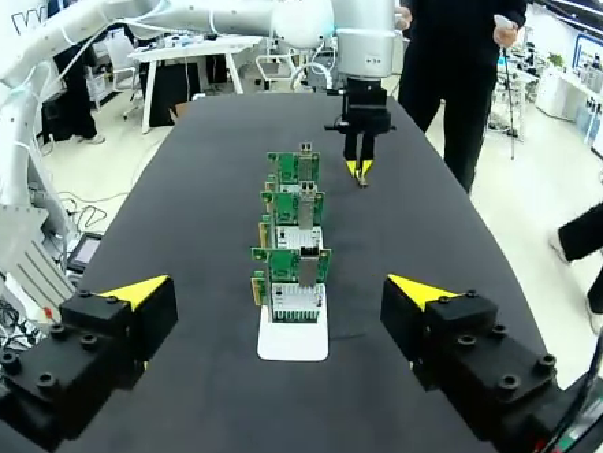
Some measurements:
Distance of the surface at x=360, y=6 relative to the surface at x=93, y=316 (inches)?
18.3 inches
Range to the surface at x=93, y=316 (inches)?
2.5 inches
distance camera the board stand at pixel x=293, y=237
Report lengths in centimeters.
31.7 centimeters
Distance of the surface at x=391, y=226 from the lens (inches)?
17.9 inches
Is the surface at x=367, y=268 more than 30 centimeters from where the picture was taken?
yes
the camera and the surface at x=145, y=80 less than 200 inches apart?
yes
